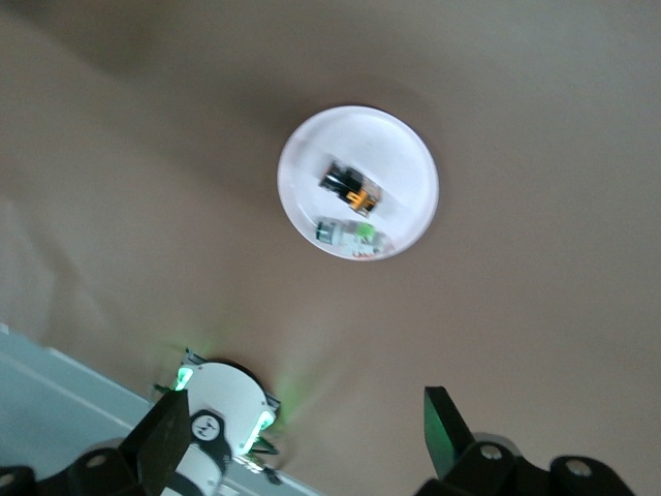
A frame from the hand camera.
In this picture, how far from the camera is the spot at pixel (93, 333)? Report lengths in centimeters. 73.7 cm
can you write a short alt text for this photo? a robot gripper's view looking down at a couple of small items on a plain surface, with robot parts along the bottom edge.
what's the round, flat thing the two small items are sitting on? a plate
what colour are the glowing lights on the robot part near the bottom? the lights are glowing green.
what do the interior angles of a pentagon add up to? 540 degrees
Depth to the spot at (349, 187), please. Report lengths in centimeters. 44.7 cm
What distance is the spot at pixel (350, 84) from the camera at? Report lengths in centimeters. 42.3 cm
